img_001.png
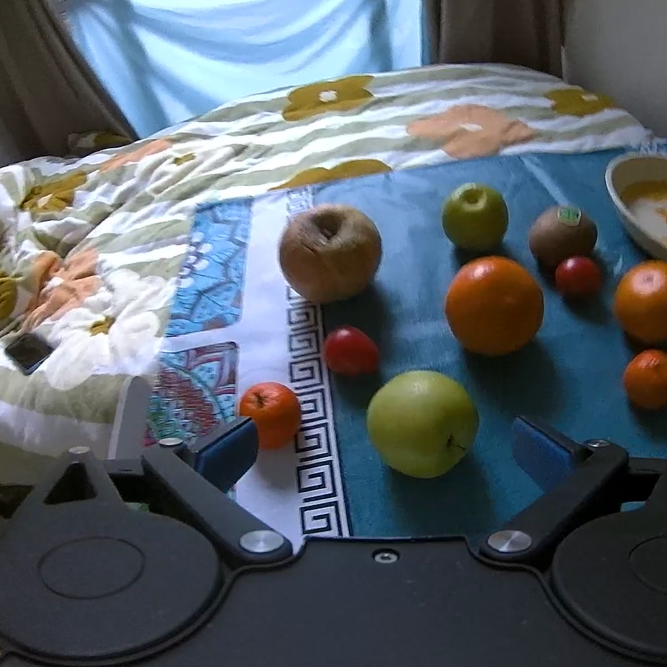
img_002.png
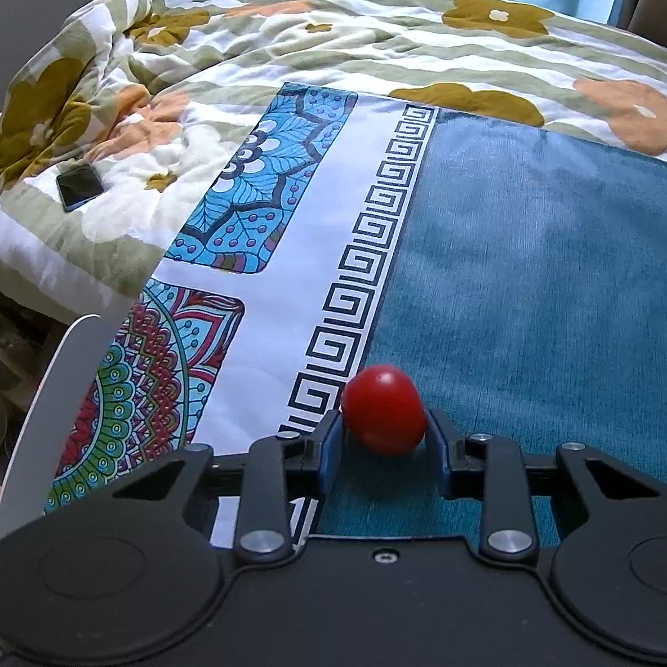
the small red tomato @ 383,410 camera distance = 14.8 cm
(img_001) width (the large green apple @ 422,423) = 5.4 cm
